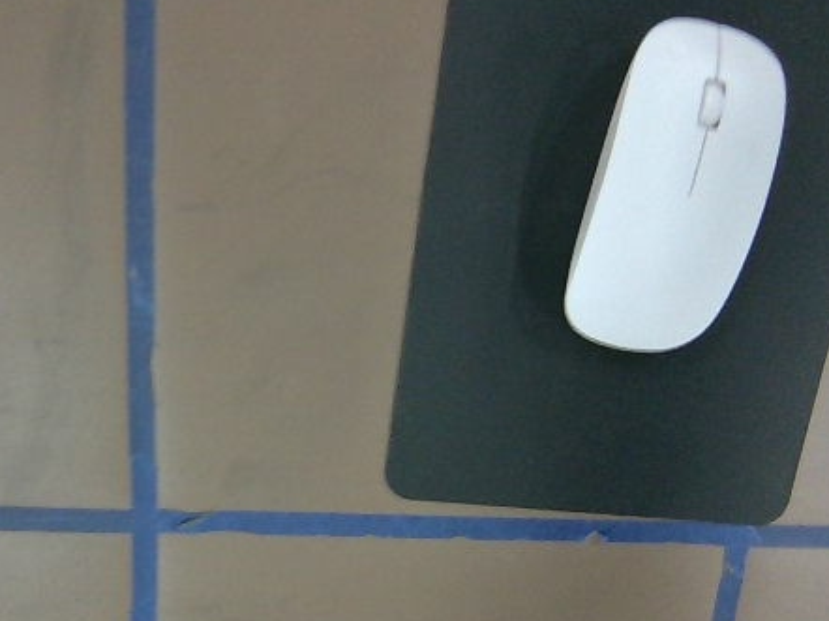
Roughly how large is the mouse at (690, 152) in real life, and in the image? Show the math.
True span ≈ 11.3 cm
Edge pixels: (633, 351), (727, 25)
Span in the image = sqrt((727 - 633)^2 + (351 - 25)^2) = 339 px
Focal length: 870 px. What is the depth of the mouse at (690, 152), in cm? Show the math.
Depth = focal length * true span / span in the image = 870 * 11.3 / 339 = 29.0 cm
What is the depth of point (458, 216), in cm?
31.0
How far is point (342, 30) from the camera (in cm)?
29.0
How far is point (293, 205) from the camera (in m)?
0.304
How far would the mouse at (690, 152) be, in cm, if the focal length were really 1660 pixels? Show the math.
Depth = focal length * true span / span in the image = 1660 * 11.3 / 339 = 55.3 cm
